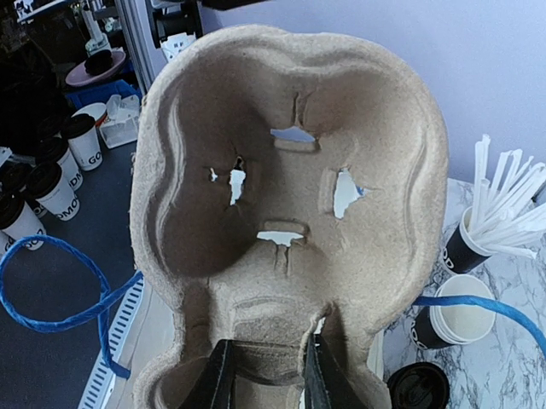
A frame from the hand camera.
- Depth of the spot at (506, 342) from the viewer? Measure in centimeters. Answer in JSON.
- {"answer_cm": 35}
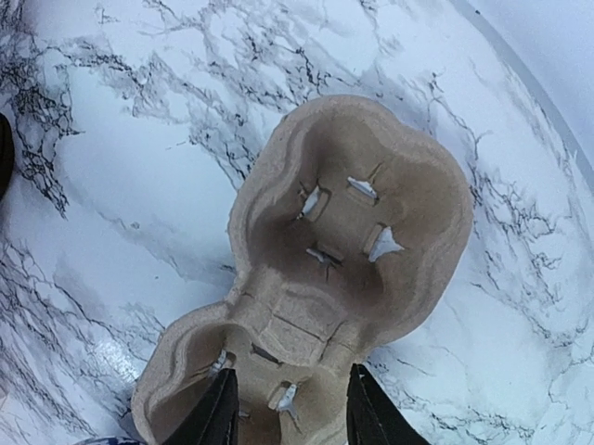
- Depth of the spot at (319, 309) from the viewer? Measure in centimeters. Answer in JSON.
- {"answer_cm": 13}
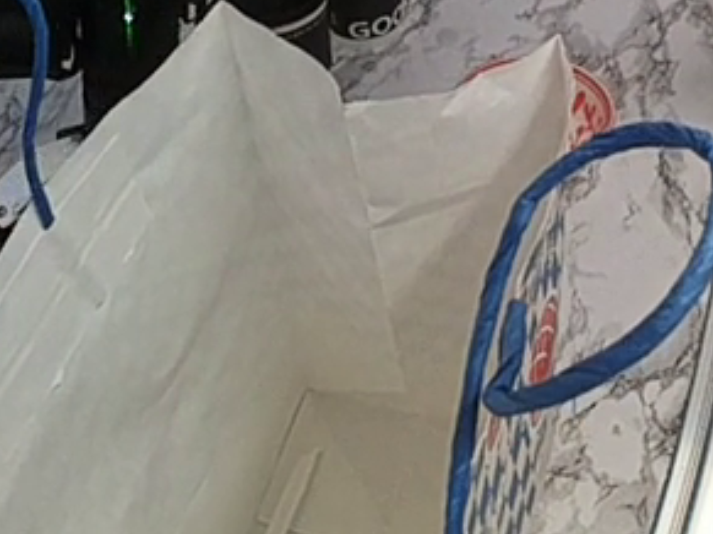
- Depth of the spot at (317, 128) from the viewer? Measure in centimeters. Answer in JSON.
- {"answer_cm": 30}
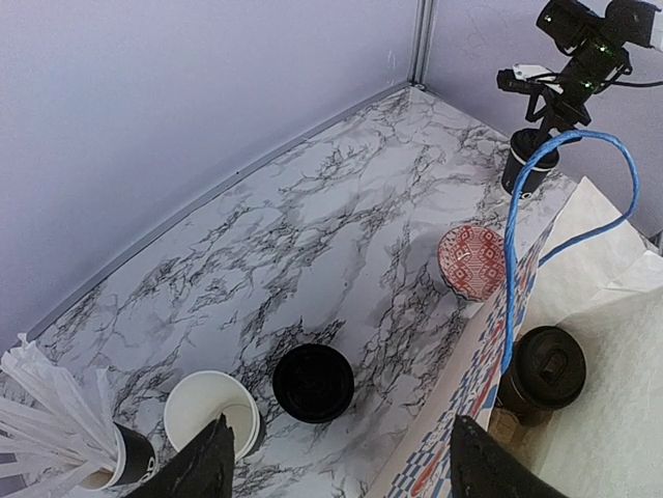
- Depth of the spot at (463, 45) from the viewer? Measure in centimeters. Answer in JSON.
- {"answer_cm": 69}
